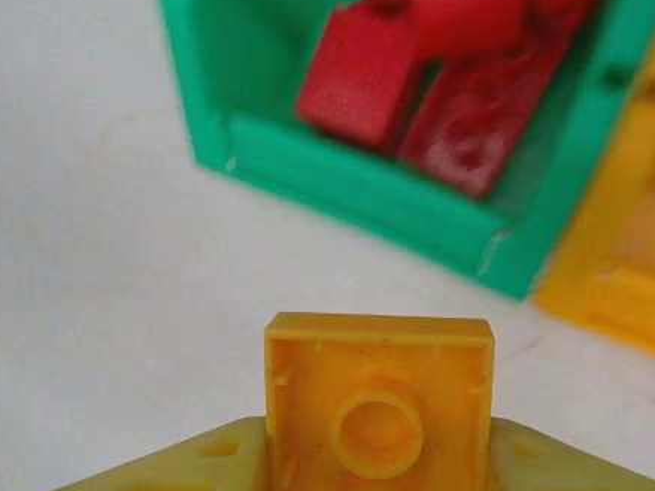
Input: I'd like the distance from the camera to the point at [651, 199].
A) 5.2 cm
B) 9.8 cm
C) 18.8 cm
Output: C) 18.8 cm
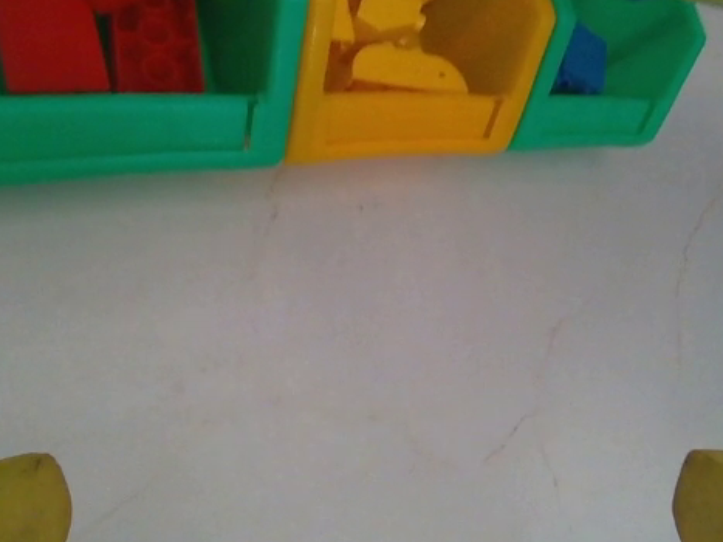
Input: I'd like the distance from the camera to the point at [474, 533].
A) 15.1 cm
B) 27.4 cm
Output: B) 27.4 cm
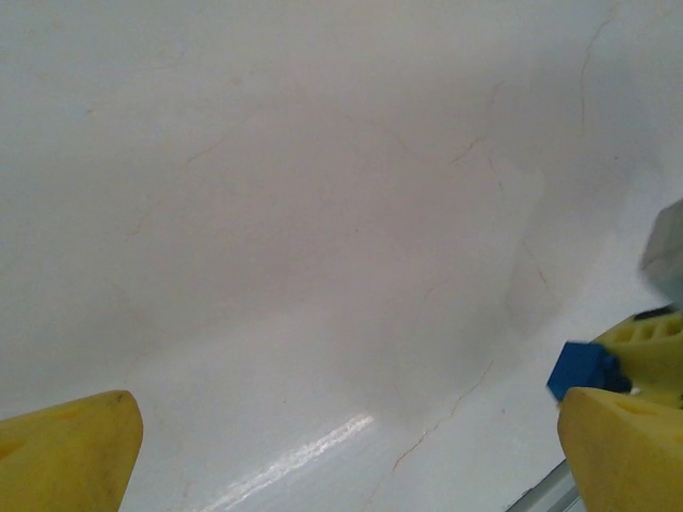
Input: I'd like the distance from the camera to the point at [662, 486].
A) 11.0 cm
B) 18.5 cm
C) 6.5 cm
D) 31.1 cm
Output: C) 6.5 cm
